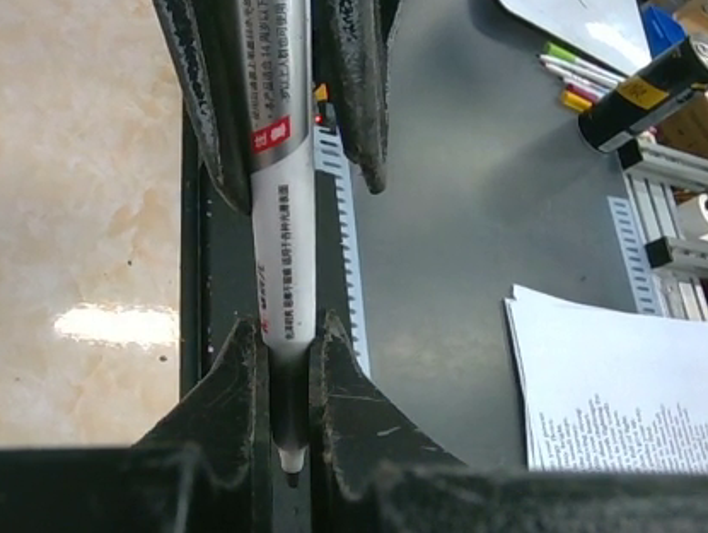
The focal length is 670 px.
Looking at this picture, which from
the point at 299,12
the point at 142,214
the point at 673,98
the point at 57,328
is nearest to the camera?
the point at 299,12

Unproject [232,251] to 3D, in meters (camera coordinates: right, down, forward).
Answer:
(-0.089, -0.011, 0.484)

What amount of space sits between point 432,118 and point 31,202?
0.386 meters

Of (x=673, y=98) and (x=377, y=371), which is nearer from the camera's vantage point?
(x=377, y=371)

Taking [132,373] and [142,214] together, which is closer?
[132,373]

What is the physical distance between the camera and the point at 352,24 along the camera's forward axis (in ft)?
0.304

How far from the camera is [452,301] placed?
58.0cm

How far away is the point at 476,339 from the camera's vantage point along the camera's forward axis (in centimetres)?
58.0

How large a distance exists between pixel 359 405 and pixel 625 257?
0.704 metres

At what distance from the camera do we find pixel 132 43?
506 millimetres

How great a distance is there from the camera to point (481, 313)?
1.944 feet

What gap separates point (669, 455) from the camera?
0.653 m

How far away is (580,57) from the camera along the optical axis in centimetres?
82.9

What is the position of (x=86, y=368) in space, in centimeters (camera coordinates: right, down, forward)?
(-16.6, 6.3, 40.1)

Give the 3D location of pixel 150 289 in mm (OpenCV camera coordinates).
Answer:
(-138, 16, 443)

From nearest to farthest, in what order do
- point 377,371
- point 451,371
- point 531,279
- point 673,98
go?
point 377,371
point 451,371
point 531,279
point 673,98

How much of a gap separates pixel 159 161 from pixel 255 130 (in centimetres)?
40.8

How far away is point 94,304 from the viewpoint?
41.9 cm

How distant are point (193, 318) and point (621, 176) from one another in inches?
21.82

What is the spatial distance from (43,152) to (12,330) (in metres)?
0.127

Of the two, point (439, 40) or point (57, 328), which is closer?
point (57, 328)

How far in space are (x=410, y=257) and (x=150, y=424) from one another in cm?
26.1

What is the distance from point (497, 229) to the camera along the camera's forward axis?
644 mm
